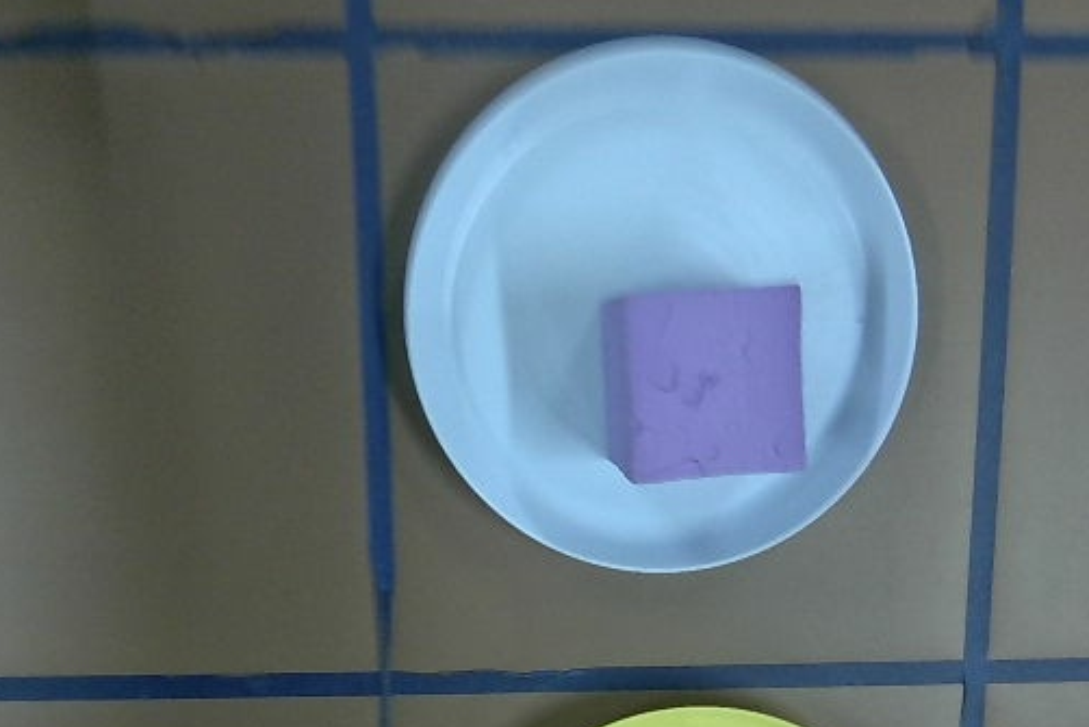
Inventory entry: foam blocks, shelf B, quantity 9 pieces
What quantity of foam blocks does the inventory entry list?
The entry lists 9 pieces.
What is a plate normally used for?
A plate is normally used for holding or serving food.
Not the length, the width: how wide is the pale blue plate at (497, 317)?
19.6 centimetres
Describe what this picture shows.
A purple block sits on a pale blue plate on a brownish surface marked with a grid of blue lines, with the edge of a yellow-green object at the bottom.
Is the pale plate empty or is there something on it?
It is not empty, as a purple block is resting on it.
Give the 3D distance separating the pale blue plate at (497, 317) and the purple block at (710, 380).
9.7 centimetres
